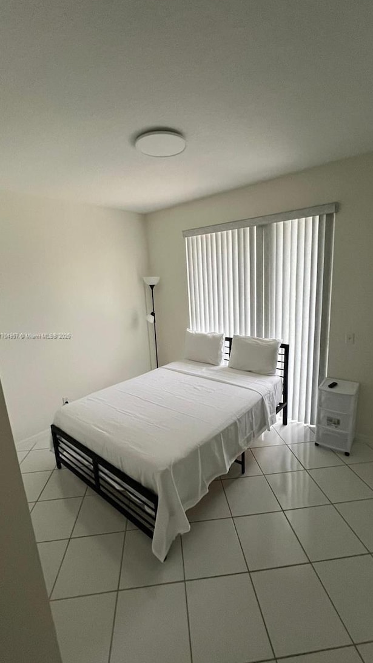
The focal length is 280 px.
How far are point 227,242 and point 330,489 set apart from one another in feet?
8.77

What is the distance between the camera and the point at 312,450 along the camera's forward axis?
8.58ft

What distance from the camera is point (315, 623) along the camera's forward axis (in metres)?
1.31

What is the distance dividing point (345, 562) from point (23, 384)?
3.03 m

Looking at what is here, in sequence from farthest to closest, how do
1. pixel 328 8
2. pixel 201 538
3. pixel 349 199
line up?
pixel 349 199 > pixel 201 538 > pixel 328 8

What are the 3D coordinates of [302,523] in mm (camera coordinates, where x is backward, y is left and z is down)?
(-1842, -782, 1296)

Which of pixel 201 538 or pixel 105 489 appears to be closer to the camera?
pixel 201 538

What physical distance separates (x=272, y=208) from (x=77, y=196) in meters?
2.09

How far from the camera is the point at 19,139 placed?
1.79m

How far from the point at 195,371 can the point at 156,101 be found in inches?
93.7

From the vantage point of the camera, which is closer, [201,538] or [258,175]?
[201,538]

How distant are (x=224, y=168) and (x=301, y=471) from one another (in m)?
2.72

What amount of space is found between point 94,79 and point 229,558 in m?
2.64

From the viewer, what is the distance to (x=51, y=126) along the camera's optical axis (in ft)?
5.43

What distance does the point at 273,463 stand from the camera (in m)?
2.46

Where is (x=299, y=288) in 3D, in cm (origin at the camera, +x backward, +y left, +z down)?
(-289, -117, -45)

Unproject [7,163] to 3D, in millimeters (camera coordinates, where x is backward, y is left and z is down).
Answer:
(-2138, 1374, -1286)

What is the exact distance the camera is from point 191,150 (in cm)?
208

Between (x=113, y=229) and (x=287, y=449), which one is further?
(x=113, y=229)

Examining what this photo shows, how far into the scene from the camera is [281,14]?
104 cm

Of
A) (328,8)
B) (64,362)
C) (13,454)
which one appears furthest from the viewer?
(64,362)

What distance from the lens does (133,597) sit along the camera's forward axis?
4.75ft

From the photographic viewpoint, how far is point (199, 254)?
3626 millimetres
